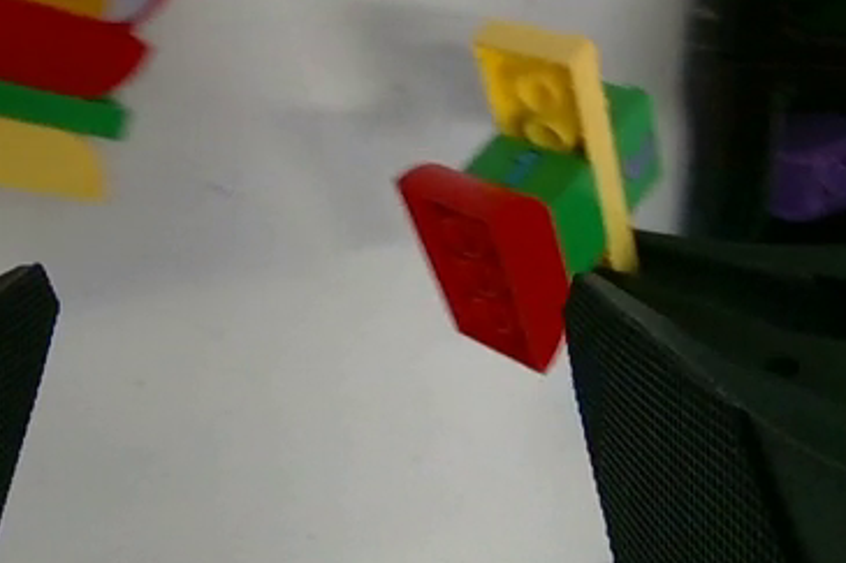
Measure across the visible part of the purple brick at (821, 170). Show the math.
Physical span ≈ 4.9 cm
Edges: (814, 218), (830, 117)
Apparent span = √((830 − 814)² + (218 − 117)²) = 102 px
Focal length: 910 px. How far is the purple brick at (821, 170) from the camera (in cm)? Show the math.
Distance from the camera = focal length × physical span ÷ apparent span = 910 × 4.9 ÷ 102 = 43.7 cm
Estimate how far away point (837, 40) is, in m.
0.357
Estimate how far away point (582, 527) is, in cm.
52.3
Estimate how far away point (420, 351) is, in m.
0.398
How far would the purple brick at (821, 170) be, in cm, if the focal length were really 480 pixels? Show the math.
Distance from the camera = focal length × physical span ÷ apparent span = 480 × 4.9 ÷ 102 = 23.1 cm
